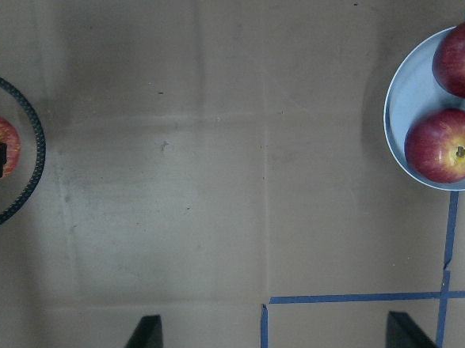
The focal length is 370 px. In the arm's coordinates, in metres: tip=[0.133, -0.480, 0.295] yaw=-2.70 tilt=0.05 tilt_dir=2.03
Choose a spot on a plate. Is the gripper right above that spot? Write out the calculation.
Plate: at (414, 95)
Going straight down, the gripper lands at: (256, 200)
Error right in the picture ≈ 0.183 m
Error up in the picture ≈ 0.120 m
Picture right, in the arm's axes = (cos(yaw), sin(yaw)) = (cos(-2.70), sin(-2.70)) = (-0.904, -0.427)
Picture up, in the arm's axes = (-sin(yaw), cos(yaw)) = (0.427, -0.904)
Move = error right * picture right + error up * picture up = 0.183 * (-0.904, -0.427) + 0.120 * (0.427, -0.904) = (-0.114, -0.187) m
Target = tip + move = (0.133, -0.480) + (-0.114, -0.187) = (0.019, -0.667) m
Distance to move = sqrt((-0.114)^2 + (-0.187)^2) = 0.219 m
Lined up (within 0.02 m)? 0.219 >= 0.02, so no
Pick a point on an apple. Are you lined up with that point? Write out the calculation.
Apple: at (447, 141)
Going straight down, the gripper lands at: (256, 200)
Error right in the picture ≈ 0.192 m
Error up in the picture ≈ 0.069 m
Picture right, in the arm's axes = (cos(yaw), sin(yaw)) = (cos(-2.70), sin(-2.70)) = (-0.904, -0.427)
Picture up, in the arm's axes = (-sin(yaw), cos(yaw)) = (0.427, -0.904)
Move = error right * picture right + error up * picture up = 0.192 * (-0.904, -0.427) + 0.069 * (0.427, -0.904) = (-0.144, -0.144) m
Target = tip + move = (0.133, -0.480) + (-0.144, -0.144) = (-0.011, -0.624) m
Distance to move = sqrt((-0.144)^2 + (-0.144)^2) = 0.204 m
Lined up (within 0.02 m)? 0.204 >= 0.02, so no
